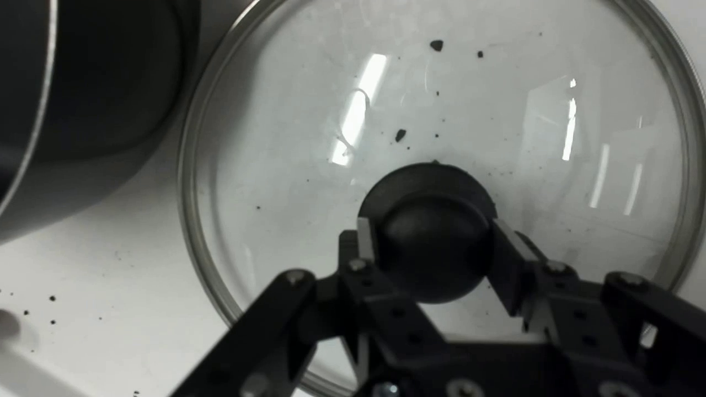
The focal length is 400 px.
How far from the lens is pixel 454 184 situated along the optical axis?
163 millimetres

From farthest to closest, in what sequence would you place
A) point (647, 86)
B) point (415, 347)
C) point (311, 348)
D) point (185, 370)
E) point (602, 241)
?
point (185, 370) → point (602, 241) → point (647, 86) → point (311, 348) → point (415, 347)

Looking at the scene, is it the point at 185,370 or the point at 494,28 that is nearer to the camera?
the point at 494,28

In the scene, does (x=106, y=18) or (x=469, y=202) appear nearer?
(x=106, y=18)

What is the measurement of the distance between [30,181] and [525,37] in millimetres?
207

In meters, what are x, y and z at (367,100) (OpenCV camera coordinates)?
(0.007, -0.052, 0.212)

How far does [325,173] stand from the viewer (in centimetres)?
22.7

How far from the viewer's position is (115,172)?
0.590ft

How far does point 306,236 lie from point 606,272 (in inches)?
6.50

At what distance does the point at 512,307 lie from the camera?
14.2 centimetres

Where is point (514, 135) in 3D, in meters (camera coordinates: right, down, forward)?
(0.081, -0.033, 0.205)

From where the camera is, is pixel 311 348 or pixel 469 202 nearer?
pixel 311 348

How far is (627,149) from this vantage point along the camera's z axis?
0.648ft

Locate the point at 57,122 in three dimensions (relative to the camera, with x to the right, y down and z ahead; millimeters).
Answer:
(-91, -24, 125)

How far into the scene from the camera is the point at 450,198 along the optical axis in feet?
0.506

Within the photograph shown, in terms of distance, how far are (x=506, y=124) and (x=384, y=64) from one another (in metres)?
0.069

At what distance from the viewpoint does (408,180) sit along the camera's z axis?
167mm

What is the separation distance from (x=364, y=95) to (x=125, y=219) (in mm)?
172

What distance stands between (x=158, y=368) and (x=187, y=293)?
0.069 m

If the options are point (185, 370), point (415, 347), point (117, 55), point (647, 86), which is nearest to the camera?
point (415, 347)

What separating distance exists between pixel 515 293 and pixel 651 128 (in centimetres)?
12.1

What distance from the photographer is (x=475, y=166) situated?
21.2cm

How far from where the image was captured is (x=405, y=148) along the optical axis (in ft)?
0.707
